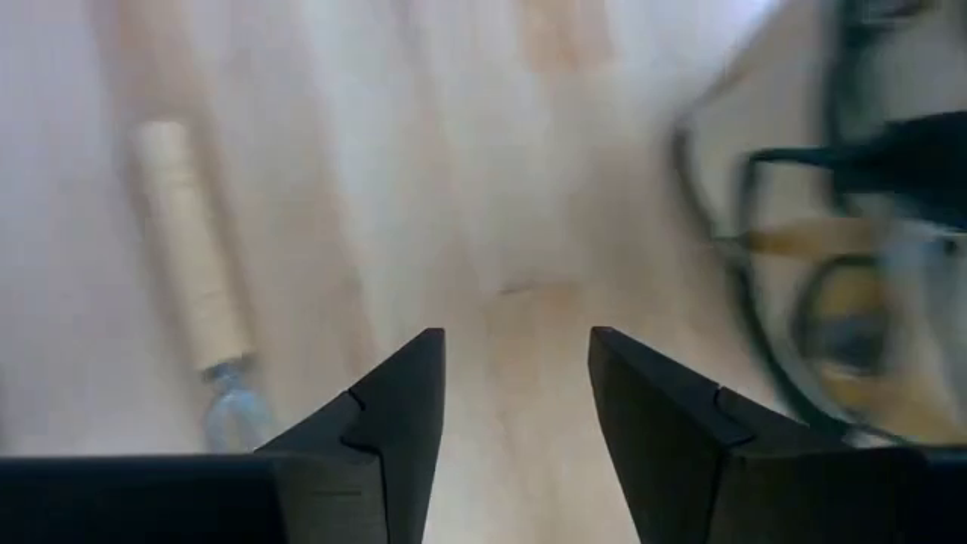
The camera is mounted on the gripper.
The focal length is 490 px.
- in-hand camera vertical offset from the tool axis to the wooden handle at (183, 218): up 7 mm
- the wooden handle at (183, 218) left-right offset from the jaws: left 126 mm
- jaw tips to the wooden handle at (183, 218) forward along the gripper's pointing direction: 88 mm
